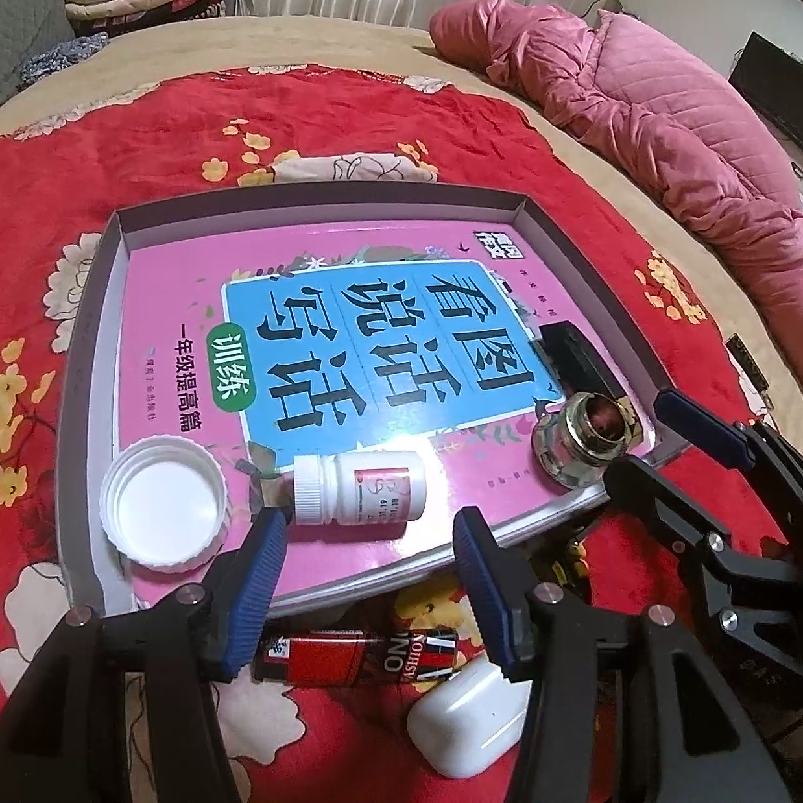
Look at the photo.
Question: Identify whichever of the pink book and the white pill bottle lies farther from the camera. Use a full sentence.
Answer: Between the pink book and the white pill bottle, the one lying at greater depth is the pink book.

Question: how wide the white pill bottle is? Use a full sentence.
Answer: The estimated width of the white pill bottle is 2.7 cm.

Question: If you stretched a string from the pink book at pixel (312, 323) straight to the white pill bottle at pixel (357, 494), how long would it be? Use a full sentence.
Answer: The vector from the pink book to the white pill bottle has a length of 10.1 cm.

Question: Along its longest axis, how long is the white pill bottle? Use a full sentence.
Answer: The true length of the white pill bottle, not its pixel size, is 4.6 cm.

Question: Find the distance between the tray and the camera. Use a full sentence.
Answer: The image puts the tray at a depth of 14.0 cm.

